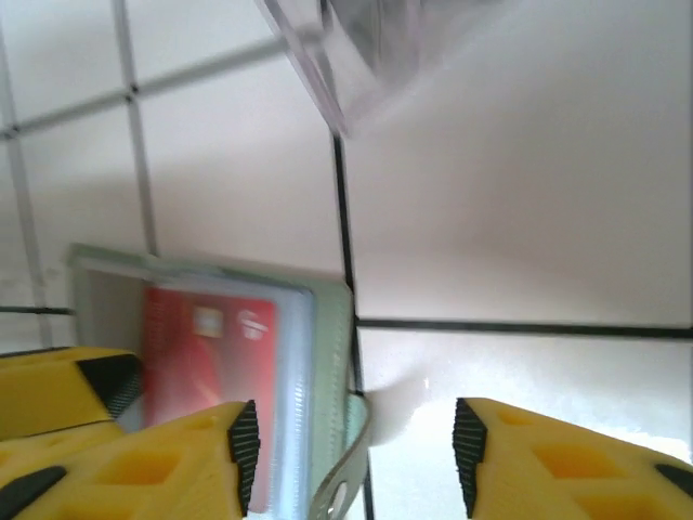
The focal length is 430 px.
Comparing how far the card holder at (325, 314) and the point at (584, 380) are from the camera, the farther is the card holder at (325, 314).
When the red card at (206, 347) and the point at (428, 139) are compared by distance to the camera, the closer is the point at (428, 139).
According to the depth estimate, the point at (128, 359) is 17 cm from the camera.
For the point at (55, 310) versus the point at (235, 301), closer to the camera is the point at (235, 301).
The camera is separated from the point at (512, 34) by 12 cm.
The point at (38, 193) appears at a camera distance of 23 cm.
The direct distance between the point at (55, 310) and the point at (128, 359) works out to 10 cm.
